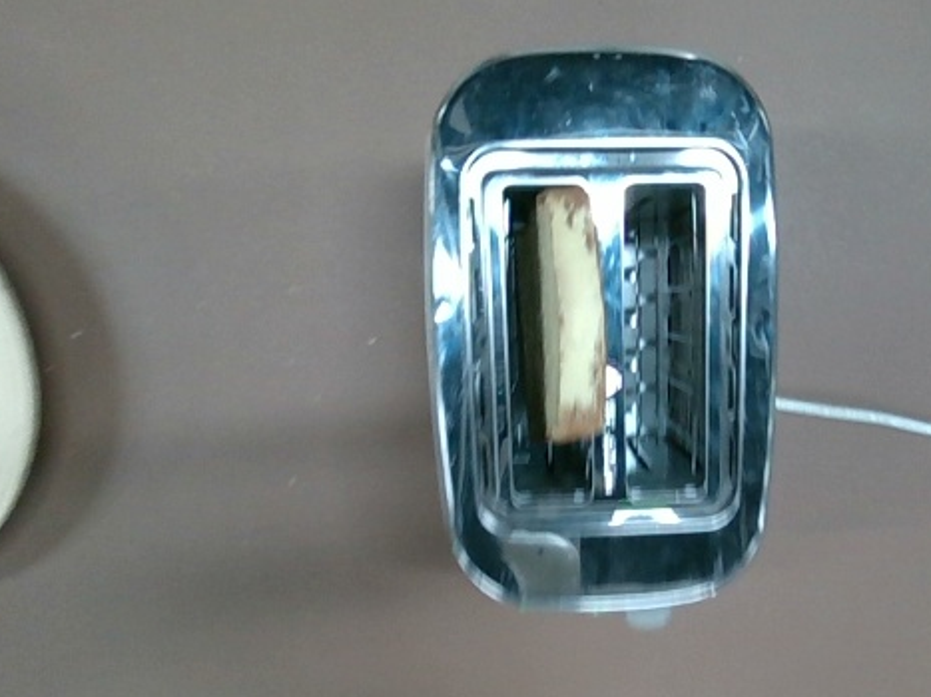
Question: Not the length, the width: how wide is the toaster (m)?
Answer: 0.152

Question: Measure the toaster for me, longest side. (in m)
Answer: 0.246

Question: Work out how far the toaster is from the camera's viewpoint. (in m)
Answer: 0.297

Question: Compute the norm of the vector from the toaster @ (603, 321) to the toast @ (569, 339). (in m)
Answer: 0.015

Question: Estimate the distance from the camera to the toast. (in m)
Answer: 0.295

